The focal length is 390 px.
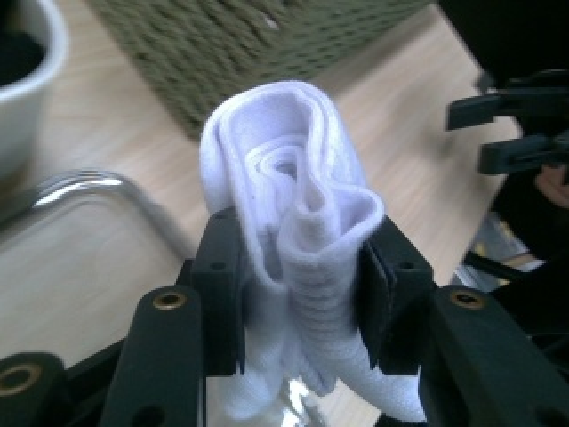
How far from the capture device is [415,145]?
350 millimetres

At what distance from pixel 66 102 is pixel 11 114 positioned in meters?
0.079

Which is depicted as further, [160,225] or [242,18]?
[160,225]

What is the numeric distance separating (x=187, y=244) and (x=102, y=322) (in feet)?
0.185

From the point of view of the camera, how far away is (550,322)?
46.5 centimetres

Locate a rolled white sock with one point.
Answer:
(301, 203)

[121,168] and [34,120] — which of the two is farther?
[121,168]

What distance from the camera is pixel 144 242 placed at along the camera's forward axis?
0.188 meters

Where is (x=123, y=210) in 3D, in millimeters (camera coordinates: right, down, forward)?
(-80, -1, 187)

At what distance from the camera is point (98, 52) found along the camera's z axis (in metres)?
0.205

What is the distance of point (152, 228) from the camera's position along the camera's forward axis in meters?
0.192

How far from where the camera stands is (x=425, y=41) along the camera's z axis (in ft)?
1.374

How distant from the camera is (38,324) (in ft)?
0.506

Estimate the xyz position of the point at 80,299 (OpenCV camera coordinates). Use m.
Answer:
(-0.091, 0.038, 0.166)

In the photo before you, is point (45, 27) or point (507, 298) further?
point (507, 298)

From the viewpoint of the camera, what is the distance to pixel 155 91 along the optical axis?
0.216m

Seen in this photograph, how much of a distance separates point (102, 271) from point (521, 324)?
19.79 inches

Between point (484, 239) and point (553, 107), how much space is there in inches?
55.52
